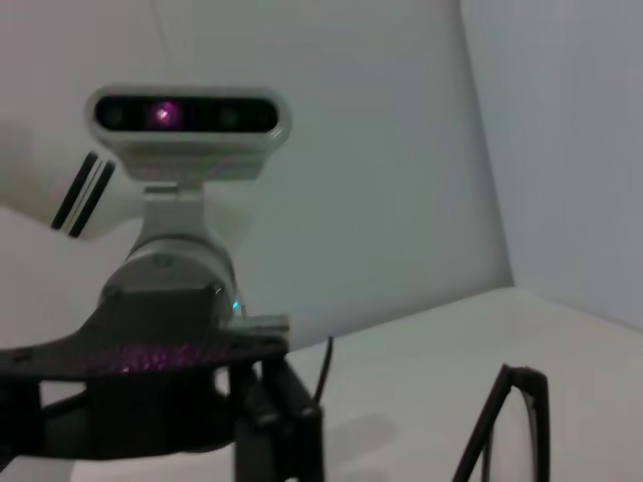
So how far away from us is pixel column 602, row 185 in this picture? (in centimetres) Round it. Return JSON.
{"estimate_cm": 65}
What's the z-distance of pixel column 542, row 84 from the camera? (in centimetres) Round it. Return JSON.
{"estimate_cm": 70}
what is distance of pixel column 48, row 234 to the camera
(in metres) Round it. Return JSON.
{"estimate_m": 0.73}
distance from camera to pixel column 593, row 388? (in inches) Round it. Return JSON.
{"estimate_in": 21}
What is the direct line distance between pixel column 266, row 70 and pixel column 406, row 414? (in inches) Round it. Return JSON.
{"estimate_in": 17}
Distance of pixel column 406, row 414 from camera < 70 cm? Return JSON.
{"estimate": true}
